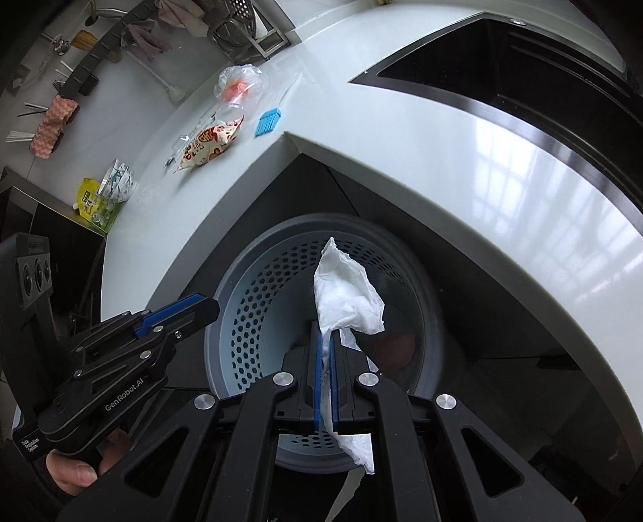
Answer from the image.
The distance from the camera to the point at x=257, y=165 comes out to 23.7 centimetres.
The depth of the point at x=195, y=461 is 4.3 centimetres.
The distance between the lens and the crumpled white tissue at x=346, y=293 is 13.2 centimetres.
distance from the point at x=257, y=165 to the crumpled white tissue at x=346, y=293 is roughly 18.2 centimetres
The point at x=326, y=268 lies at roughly 14.5 centimetres from the camera.
